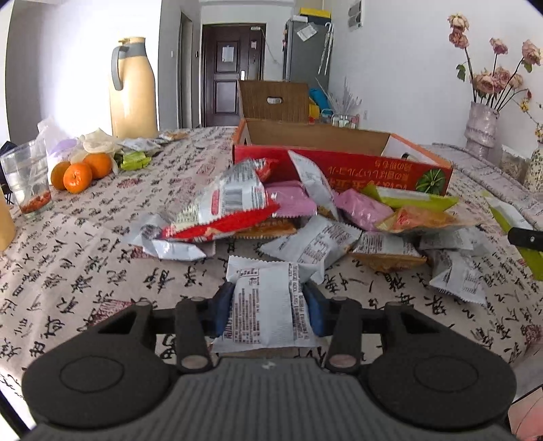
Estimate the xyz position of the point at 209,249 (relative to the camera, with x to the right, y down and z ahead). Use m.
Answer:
(-0.049, 0.019, 0.202)

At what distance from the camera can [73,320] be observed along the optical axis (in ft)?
0.457

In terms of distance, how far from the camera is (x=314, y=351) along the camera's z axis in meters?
0.145

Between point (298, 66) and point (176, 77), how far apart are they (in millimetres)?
1590

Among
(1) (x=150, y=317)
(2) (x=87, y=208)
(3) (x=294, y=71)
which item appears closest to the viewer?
(1) (x=150, y=317)

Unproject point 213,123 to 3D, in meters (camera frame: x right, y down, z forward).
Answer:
(-1.044, -1.921, 4.410)

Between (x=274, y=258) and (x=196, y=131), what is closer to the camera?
(x=274, y=258)

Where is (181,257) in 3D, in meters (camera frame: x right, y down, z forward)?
(-0.071, 0.026, 0.195)

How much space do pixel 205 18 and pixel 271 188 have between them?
194.29 inches

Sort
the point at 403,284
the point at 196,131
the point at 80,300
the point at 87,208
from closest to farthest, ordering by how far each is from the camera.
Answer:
the point at 80,300
the point at 403,284
the point at 87,208
the point at 196,131

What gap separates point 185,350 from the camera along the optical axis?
63 millimetres

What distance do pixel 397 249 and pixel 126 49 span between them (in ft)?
2.376

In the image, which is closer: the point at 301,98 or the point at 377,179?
the point at 377,179

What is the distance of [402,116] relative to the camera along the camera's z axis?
133.0 centimetres

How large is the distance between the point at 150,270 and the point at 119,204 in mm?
152

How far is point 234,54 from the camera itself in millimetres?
3821

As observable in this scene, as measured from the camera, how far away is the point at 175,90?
2.814 meters

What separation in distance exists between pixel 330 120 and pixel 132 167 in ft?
6.722

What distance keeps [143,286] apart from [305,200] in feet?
0.507

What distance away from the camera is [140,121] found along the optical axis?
1.869 feet

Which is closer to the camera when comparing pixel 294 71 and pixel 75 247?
pixel 75 247

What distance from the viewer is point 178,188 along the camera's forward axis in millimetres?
338

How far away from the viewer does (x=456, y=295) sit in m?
0.164
